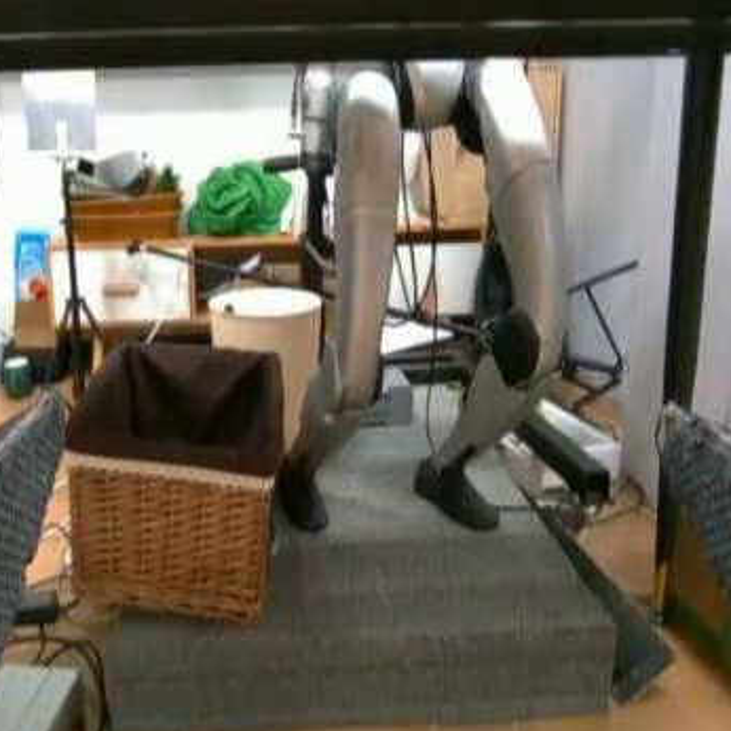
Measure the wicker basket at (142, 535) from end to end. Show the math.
True size ≈ 29.8 cm
Edge pixels: (70, 526), (269, 551)
Size in the image = √((269 - 70)² + (551 - 526)²) = 201 px
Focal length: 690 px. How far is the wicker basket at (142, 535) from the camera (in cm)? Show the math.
Depth = focal length × true size / size in the image = 690 × 29.8 / 201 = 102.3 cm
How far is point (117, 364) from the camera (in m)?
1.251
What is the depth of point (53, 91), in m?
1.978
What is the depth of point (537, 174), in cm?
107.7
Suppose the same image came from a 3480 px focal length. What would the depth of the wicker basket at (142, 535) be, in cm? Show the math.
Depth = focal length × true size / size in the image = 3480 × 29.8 / 201 = 515.9 cm
